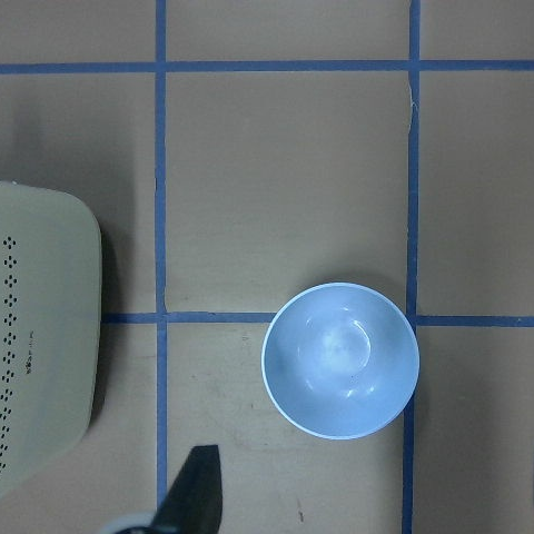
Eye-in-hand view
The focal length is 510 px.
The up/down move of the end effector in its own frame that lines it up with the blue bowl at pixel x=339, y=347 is 5.3 centimetres down.
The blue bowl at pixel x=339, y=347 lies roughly 33.3 centimetres from the fingertips.
